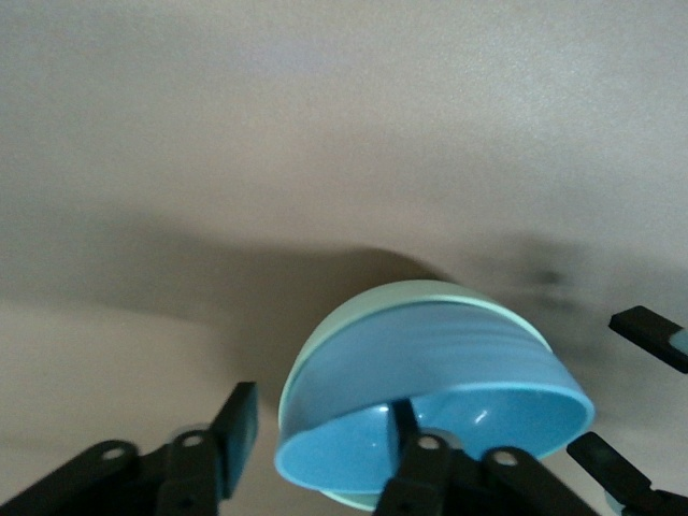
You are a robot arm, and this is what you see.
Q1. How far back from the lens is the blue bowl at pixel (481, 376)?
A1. 139mm.

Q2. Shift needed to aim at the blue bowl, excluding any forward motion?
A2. Right: 55mm / up: 26mm.

